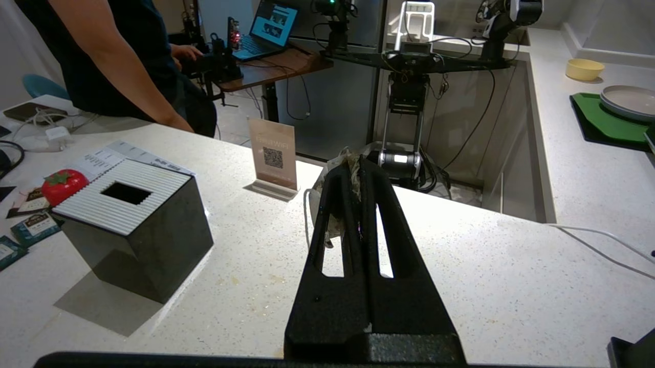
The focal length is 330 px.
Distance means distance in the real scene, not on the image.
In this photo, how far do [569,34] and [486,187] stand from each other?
2.481 ft

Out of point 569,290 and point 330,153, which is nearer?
point 569,290

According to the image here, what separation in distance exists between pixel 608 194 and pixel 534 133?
37.5 cm

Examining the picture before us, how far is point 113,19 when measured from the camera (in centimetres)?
79.2

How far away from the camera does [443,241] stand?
591mm

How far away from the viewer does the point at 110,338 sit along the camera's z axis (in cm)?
45.3

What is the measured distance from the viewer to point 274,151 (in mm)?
652

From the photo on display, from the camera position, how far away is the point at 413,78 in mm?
1299

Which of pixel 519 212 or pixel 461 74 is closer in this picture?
pixel 519 212

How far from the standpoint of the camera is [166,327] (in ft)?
1.531

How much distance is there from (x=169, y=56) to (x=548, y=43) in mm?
1533

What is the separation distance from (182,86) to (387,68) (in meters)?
0.792

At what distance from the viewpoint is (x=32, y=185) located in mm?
708

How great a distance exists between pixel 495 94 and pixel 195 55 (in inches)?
49.33

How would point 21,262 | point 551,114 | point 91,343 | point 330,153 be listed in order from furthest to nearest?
1. point 330,153
2. point 551,114
3. point 21,262
4. point 91,343

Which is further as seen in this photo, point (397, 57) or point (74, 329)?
point (397, 57)

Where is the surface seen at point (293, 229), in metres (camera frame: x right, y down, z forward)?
(-0.066, 0.085, 0.616)

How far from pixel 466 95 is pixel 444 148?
0.305 meters

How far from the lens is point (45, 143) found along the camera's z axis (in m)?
0.839

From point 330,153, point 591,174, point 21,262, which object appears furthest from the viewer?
point 330,153

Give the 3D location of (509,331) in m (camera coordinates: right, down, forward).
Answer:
(0.252, 0.207, 0.454)

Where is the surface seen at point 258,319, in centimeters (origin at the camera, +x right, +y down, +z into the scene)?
(-10.4, 19.8, 47.8)

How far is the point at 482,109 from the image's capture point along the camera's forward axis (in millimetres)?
1489
